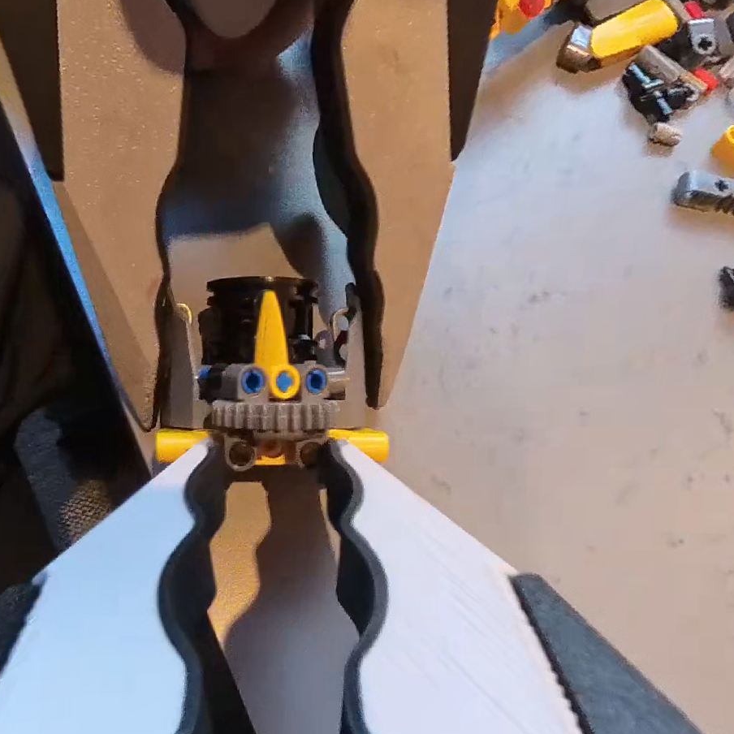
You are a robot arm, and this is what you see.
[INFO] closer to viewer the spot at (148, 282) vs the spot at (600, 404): the spot at (148, 282)
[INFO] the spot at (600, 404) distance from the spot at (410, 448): 6.4 cm
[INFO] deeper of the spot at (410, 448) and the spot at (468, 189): the spot at (468, 189)
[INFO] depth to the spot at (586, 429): 21.4 cm
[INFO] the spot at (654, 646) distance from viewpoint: 18.9 cm
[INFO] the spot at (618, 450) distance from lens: 21.4 cm
